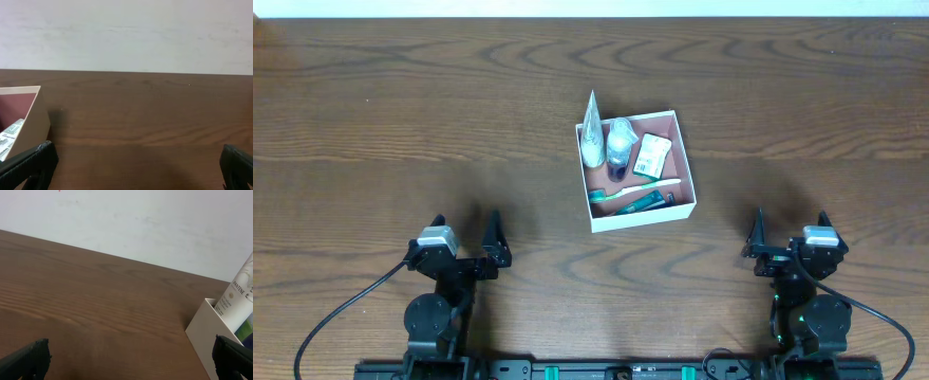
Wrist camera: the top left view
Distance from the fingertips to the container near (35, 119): 9.2 inches.
